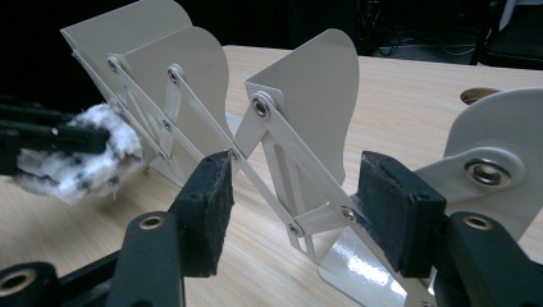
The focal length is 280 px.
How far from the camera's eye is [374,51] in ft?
6.096

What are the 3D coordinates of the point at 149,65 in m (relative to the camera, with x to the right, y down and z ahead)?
(-0.088, -0.063, 0.199)

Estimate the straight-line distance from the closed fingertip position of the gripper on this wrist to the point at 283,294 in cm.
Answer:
13.2

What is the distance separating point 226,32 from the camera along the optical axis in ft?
5.394

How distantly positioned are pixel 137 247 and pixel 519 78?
1.506 feet

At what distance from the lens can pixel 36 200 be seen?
351mm

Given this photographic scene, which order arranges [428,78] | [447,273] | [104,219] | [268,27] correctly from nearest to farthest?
[447,273], [104,219], [428,78], [268,27]

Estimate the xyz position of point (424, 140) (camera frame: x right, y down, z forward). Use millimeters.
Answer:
(163, -14, 295)

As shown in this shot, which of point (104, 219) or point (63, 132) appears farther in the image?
point (104, 219)

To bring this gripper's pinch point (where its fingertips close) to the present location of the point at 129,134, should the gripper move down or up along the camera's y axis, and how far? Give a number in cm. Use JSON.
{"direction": "up", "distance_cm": 2.4}

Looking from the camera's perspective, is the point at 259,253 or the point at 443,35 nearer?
the point at 259,253

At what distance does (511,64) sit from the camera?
32.19 inches

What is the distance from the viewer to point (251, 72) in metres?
0.524

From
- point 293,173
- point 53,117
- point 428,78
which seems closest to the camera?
point 293,173

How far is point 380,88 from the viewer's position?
1.280 ft

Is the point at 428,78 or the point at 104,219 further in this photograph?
the point at 428,78

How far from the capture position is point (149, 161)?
342mm

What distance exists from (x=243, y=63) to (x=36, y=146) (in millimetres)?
405

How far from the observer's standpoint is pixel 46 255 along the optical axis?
0.909 feet

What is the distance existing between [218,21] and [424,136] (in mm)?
1546

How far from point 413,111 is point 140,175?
0.344 m

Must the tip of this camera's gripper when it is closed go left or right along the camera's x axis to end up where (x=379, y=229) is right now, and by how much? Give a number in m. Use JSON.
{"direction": "right", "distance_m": 0.026}

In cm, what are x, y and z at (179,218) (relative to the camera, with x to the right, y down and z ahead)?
(-2.4, 1.7, 7.2)

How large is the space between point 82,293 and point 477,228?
0.300 feet

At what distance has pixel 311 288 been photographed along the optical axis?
0.662ft

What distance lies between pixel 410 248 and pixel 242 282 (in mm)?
172

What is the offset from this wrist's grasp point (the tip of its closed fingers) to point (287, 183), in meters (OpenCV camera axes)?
(0.000, 0.010, 0.040)
